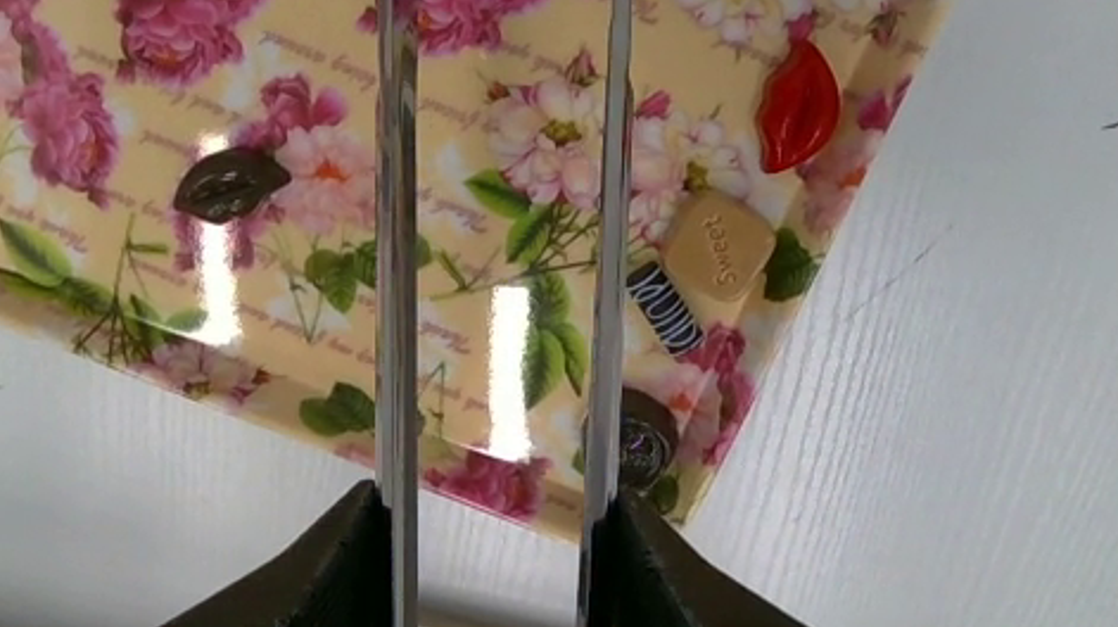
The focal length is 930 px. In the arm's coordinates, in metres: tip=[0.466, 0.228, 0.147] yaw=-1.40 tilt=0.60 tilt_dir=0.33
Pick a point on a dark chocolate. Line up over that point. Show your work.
Dark chocolate: pixel (219, 191)
Going straight down, the gripper lands at: (547, 336)
Offset right in the image ≈ -0.090 m
Offset up in the image ≈ 0.040 m
Image right, in the arm's axes = (cos(yaw), sin(yaw)) = (cos(-1.40), sin(-1.40)) = (0.170, -0.985)
Image up, in the arm's axes = (-sin(yaw), cos(yaw)) = (0.985, 0.170)
Move = offset right · image right + offset up · image up = -0.090 · (0.170, -0.985) + 0.040 · (0.985, 0.170) = (0.024, 0.095) m
New position = tip + move = (0.466, 0.228) + (0.024, 0.095) = (0.490, 0.323) m
Distance to move = √(0.024² + 0.095²) = 0.098 m
Lined up already (within 0.02 m)? 0.098 ≥ 0.02, so no
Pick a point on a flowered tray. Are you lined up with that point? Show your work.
Flowered tray: pixel (41, 65)
Going straight down, the gripper lands at: (547, 336)
Offset right in the image ≈ -0.141 m
Offset up in the image ≈ 0.073 m
Image right, in the arm's axes = (cos(yaw), sin(yaw)) = (cos(-1.40), sin(-1.40)) = (0.170, -0.985)
Image up, in the arm's axes = (-sin(yaw), cos(yaw)) = (0.985, 0.170)
Move = offset right · image right + offset up · image up = -0.141 · (0.170, -0.985) + 0.073 · (0.985, 0.170) = (0.048, 0.151) m
New position = tip + move = (0.466, 0.228) + (0.048, 0.151) = (0.514, 0.379) m
Distance to move = √(0.048² + 0.151²) = 0.158 m
Lined up (within 0.02 m)? 0.158 ≥ 0.02, so no
